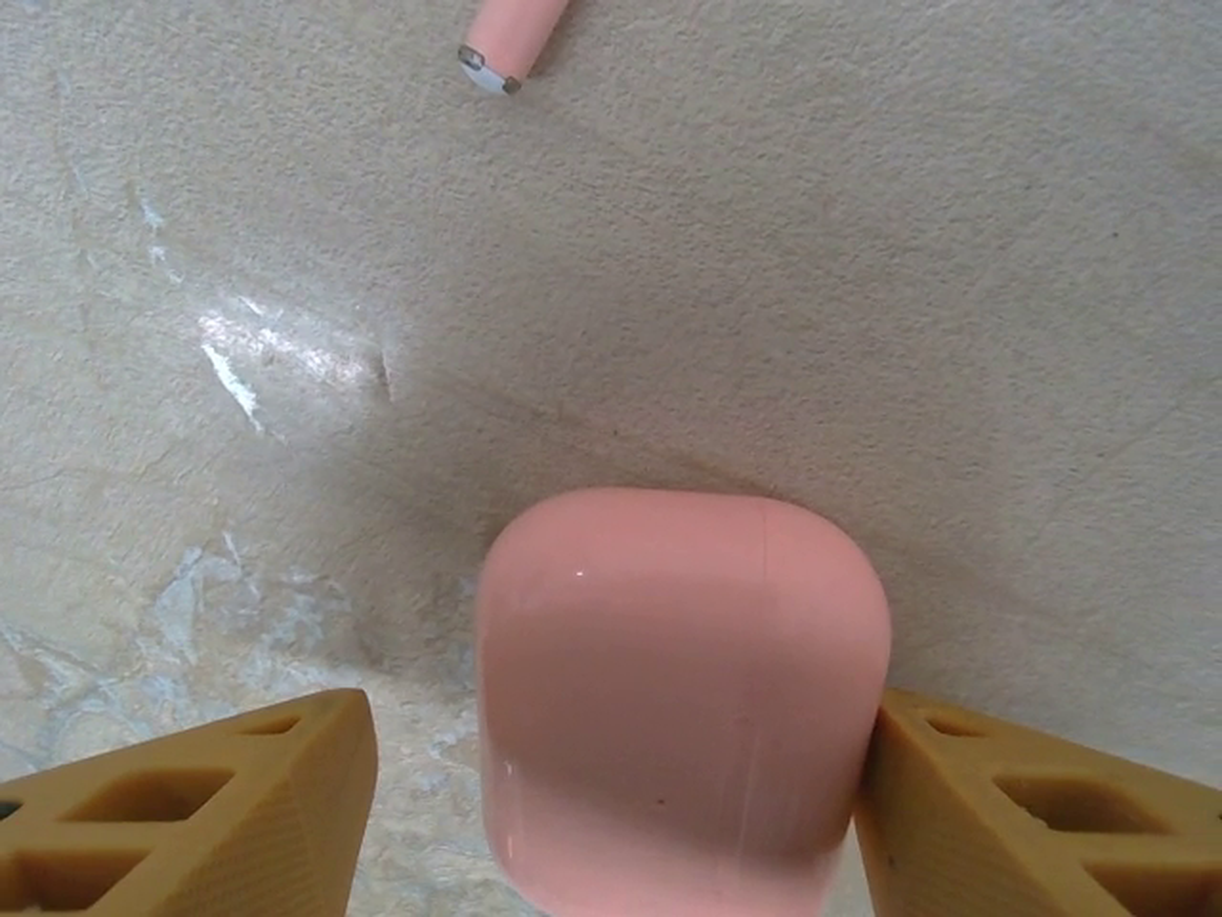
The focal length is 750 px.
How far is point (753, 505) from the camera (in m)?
0.081
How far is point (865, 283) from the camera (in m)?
0.076
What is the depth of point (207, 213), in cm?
8.2
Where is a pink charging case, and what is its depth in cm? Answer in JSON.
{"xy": [680, 648], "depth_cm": 7.3}
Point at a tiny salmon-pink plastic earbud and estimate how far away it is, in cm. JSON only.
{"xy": [510, 29], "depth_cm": 6.5}
